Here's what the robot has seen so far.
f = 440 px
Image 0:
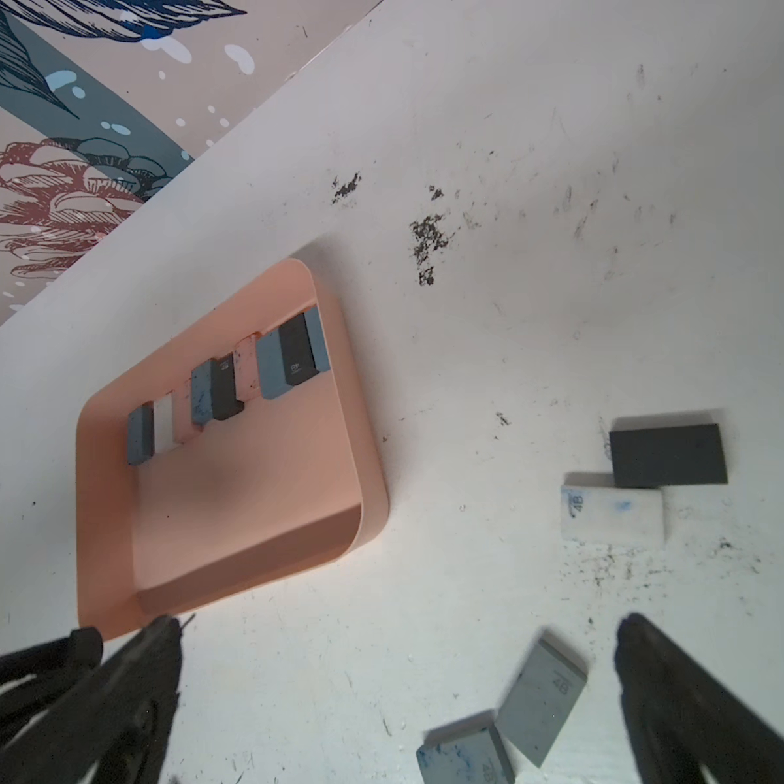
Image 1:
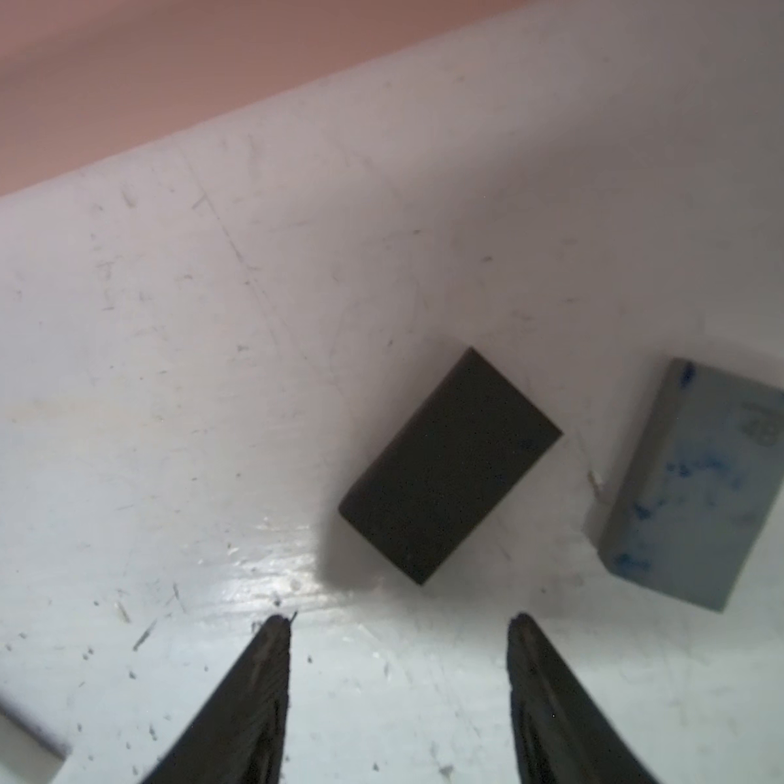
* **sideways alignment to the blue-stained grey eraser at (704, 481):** 0.061 m right
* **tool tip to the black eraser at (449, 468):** 0.036 m
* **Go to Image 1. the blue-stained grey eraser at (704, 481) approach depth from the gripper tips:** 0.010 m
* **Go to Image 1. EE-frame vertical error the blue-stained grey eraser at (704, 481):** 0.032 m up
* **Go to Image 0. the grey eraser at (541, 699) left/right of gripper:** right
